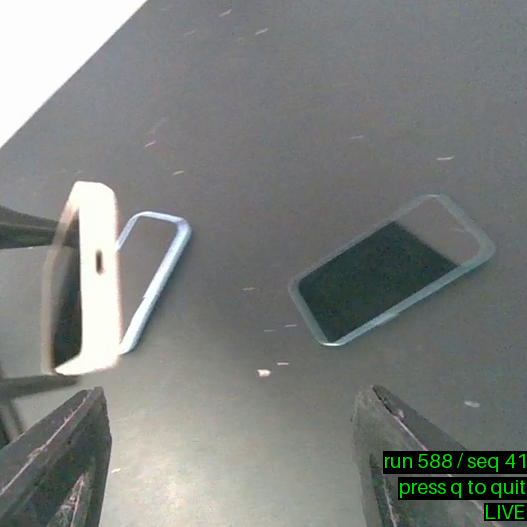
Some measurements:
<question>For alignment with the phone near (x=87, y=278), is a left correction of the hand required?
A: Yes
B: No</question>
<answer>A: Yes</answer>
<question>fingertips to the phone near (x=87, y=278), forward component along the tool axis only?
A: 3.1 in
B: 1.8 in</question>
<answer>A: 3.1 in</answer>
